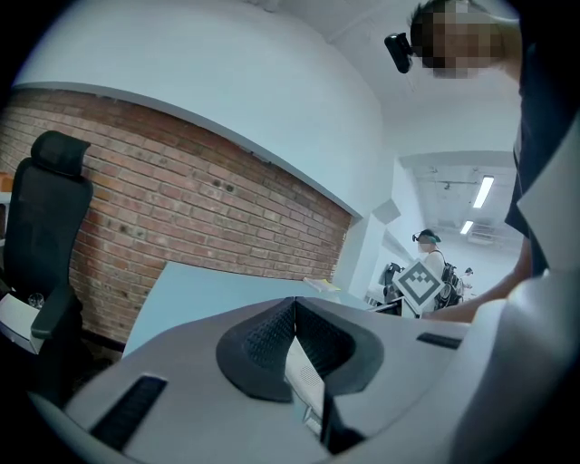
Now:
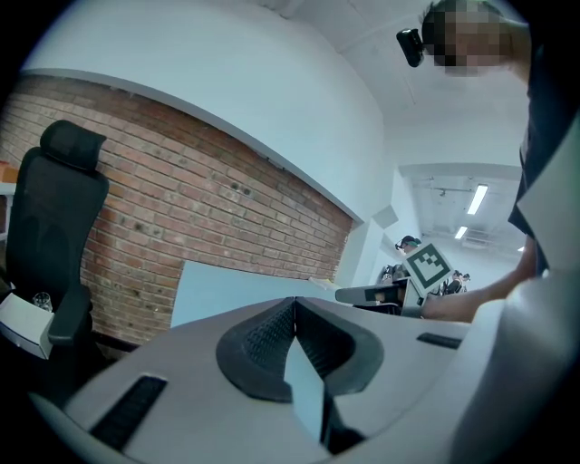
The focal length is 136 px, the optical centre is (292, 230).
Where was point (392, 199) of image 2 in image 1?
[393, 193]
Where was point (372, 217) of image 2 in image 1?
[372, 213]
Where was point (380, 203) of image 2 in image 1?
[380, 197]
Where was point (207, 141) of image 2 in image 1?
[188, 139]
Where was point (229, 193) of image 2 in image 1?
[211, 191]
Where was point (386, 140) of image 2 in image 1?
[385, 130]
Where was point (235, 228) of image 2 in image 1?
[218, 227]
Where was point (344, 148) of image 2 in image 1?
[337, 138]
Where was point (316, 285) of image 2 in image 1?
[311, 287]
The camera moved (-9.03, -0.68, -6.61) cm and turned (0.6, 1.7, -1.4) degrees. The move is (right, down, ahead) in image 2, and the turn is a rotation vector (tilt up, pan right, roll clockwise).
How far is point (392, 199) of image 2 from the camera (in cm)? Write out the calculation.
Same point in image 1: (393, 193)
Lens distortion: too large to triangulate
Estimated depth ≈ 111.9 cm
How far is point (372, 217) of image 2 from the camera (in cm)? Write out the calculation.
Same point in image 1: (372, 213)
Lens distortion: too large to triangulate
Estimated depth ≈ 124.2 cm
